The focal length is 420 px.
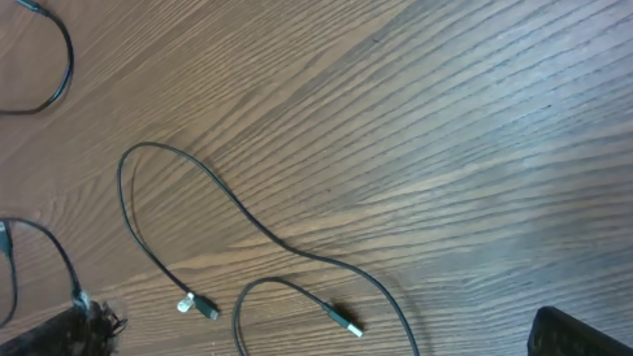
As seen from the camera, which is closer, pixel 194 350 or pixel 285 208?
pixel 285 208

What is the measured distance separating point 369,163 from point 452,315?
0.123 meters

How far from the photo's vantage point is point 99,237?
0.487 metres

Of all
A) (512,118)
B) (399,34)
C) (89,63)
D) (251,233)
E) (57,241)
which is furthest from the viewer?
(57,241)

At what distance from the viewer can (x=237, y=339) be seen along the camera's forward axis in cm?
39.6

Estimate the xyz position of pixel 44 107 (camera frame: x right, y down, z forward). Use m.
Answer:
(-0.333, -0.087, 0.520)

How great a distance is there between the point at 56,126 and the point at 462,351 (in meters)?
0.504

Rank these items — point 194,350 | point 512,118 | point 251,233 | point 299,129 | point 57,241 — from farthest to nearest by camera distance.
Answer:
point 57,241
point 194,350
point 251,233
point 299,129
point 512,118

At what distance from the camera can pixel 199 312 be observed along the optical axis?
418 mm

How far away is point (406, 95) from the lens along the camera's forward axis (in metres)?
0.297

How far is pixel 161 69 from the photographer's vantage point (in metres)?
0.415

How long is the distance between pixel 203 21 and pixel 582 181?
0.329m

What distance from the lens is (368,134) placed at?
0.314 metres

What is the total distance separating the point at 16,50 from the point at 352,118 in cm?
48.2

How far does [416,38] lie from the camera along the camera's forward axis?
29.0 cm

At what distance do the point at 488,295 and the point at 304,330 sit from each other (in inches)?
6.09

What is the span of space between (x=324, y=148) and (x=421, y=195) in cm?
8.5

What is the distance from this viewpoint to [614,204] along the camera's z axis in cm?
24.1

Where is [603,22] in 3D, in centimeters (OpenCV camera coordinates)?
(16.6, -9.0, 23.6)

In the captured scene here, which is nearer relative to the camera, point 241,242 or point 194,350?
point 241,242

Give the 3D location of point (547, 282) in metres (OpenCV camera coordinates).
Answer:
(0.146, 0.066, 0.262)

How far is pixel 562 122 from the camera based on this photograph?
0.822 ft

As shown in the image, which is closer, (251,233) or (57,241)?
(251,233)
